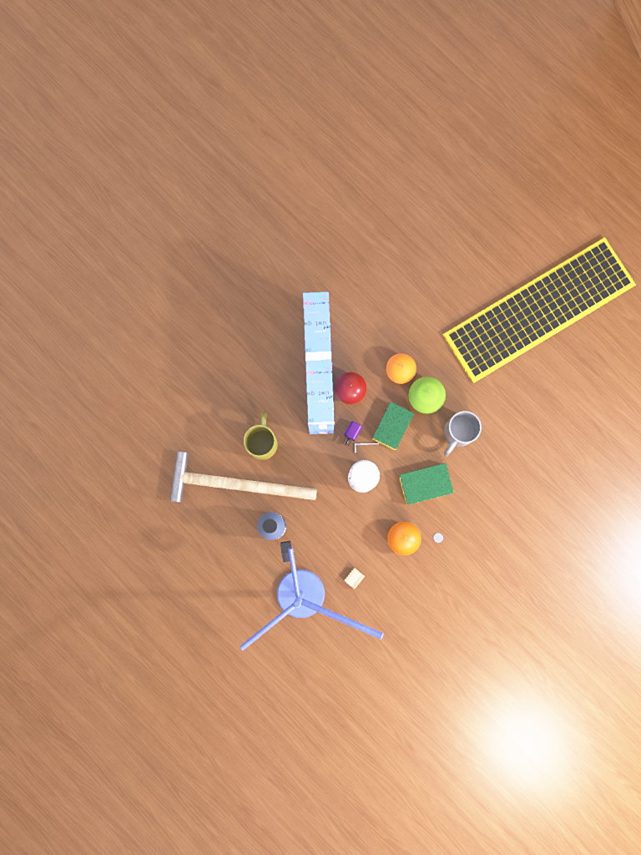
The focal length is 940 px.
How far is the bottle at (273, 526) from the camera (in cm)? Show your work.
Actual size ≈ 6.0 cm
Edges: (257, 526), (285, 526)
Size in pixels = 285 - 257 = 28 px
Distance from the camera = focal length * actual size / size in pixels = 940 * 6.0 / 28 = 201.4 cm
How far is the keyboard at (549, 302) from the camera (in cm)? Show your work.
Actual size ≈ 43.2 cm
Edges: (457, 358), (619, 261)
Size in pixels = sqrt((619 - 457)^2 + (358 - 261)^2) = 189 px
Distance from the camera = focal length * actual size / size in pixels = 940 * 43.2 / 189 = 214.9 cm
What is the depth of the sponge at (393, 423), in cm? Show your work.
Actual size ≈ 9.1 cm
Edges: (383, 444), (401, 408)
Size in pixels = sqrt((401 - 383)^2 + (444 - 408)^2) = 40 px
Distance from the camera = focal length * actual size / size in pixels = 940 * 9.1 / 40 = 213.8 cm
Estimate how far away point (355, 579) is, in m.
2.058
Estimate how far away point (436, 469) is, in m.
2.067
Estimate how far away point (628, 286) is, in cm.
212.6
